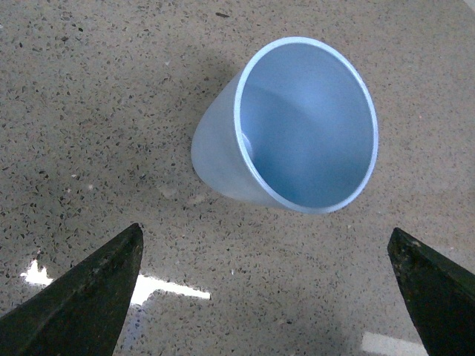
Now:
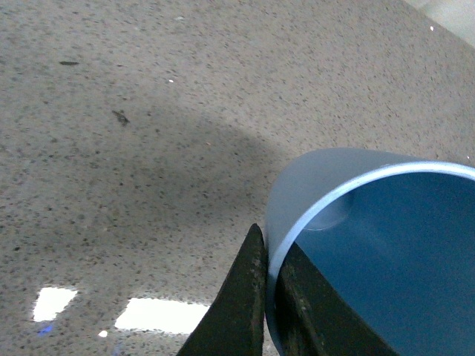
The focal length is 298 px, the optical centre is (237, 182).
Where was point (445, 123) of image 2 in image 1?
out of view
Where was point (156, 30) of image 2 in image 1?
[289, 0]
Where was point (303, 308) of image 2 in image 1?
on the gripper
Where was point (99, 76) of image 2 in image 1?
[246, 30]
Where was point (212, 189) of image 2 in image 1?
hidden
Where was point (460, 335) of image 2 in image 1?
out of view
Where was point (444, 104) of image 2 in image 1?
out of view
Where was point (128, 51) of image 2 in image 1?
[267, 13]
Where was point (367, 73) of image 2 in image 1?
[440, 69]
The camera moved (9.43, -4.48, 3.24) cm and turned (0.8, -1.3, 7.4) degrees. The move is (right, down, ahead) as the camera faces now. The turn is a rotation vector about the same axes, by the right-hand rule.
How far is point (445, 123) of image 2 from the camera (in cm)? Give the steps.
Same point in image 1: out of view, so can't triangulate
Estimated depth ≈ 36.7 cm
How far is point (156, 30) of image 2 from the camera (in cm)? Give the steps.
Same point in image 1: (289, 0)
Lens distortion: small
With the camera's turn undone = (289, 0) rotated by (-0.8, 1.3, -7.4) degrees = (272, -1)
Parallax in x = 272 - 156 = 116 px
Pixels from centre = 272 - 237 = 35 px
Depth = (focal length * move right - pixels from centre * move ahead) / parallax = (298 * 9.43 - 35 * 3.24) / 116 = (2810.14 - 113.4) / 116 = 2696.74 / 116 = 23.2 cm
